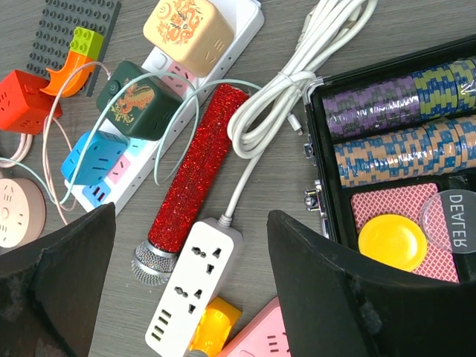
**Question:** To slide the red glitter microphone to the horizontal centre of the photo, which way should it move, left or right?
**Answer:** right

**Question:** Between the red glitter microphone and the image centre, which has the smaller pixel x-coordinate, the centre or the object?
**Answer:** the object

